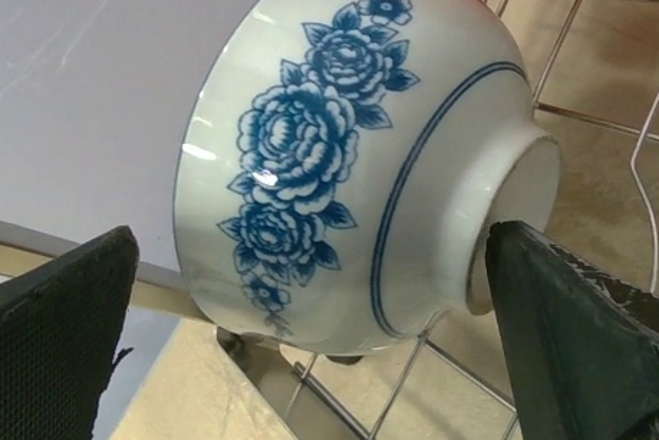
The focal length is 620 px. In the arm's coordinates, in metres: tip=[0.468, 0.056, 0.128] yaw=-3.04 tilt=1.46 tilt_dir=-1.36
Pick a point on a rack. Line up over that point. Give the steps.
Rack: pixel (342, 439)
Spot straight below the gripper: (321, 234)
Error right in the image ≈ -0.044 m, ignoring height (the point only appears right of the landing spot because of the viewpoint)
Error up in the image ≈ -0.036 m
Image right, in the arm's axes = (cos(yaw), sin(yaw)) = (cos(-3.04), sin(-3.04)) = (-0.995, -0.101)
Image up, in the arm's axes = (-sin(yaw), cos(yaw)) = (0.101, -0.995)
Move = error right × image right + error up × image up = -0.044 × (-0.995, -0.101) + (-0.036) × (0.101, -0.995) = (0.040, 0.040) m
Target = tip + move = (0.468, 0.056) + (0.040, 0.040) = (0.508, 0.096) m
Length of the move = √(0.040² + 0.040²) = 0.057 m
Lined up to begin with (within 0.02 m)? 0.057 ≥ 0.02, so no
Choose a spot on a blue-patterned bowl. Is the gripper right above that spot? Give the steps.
Blue-patterned bowl: pixel (368, 148)
Spot straight below the gripper: (321, 234)
Error right in the image ≈ 0.029 m
Error up in the image ≈ 0.006 m
Image right, in the arm's axes = (cos(yaw), sin(yaw)) = (cos(-3.04), sin(-3.04)) = (-0.995, -0.101)
Image up, in the arm's axes = (-sin(yaw), cos(yaw)) = (0.101, -0.995)
Move = error right × image right + error up × image up = 0.029 × (-0.995, -0.101) + 0.006 × (0.101, -0.995) = (-0.028, -0.009) m
Target = tip + move = (0.468, 0.056) + (-0.028, -0.009) = (0.440, 0.047) m
Length of the move = √((-0.028)² + (-0.009)²) = 0.029 m
Lined up (within 0.02 m)? 0.029 ≥ 0.02, so no
